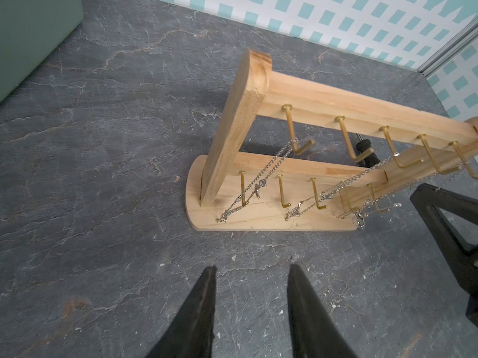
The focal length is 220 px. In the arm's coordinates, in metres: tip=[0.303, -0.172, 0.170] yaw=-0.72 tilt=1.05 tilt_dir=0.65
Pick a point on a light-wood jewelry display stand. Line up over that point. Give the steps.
Light-wood jewelry display stand: pixel (448, 141)
Going straight down, the gripper lands at: (201, 291)
Offset right in the image ≈ 0.176 m
Offset up in the image ≈ 0.101 m
Image right, in the arm's axes = (cos(yaw), sin(yaw)) = (cos(-0.72), sin(-0.72)) = (0.752, -0.659)
Image up, in the arm's axes = (-sin(yaw), cos(yaw)) = (0.659, 0.752)
Move = offset right × image right + offset up × image up = 0.176 × (0.752, -0.659) + 0.101 × (0.659, 0.752) = (0.199, -0.040) m
New position = tip + move = (0.303, -0.172) + (0.199, -0.040) = (0.502, -0.212) m
Distance to move = √(0.199² + (-0.040)²) = 0.203 m
Lined up before moving (within 0.02 m)? 0.203 ≥ 0.02, so no
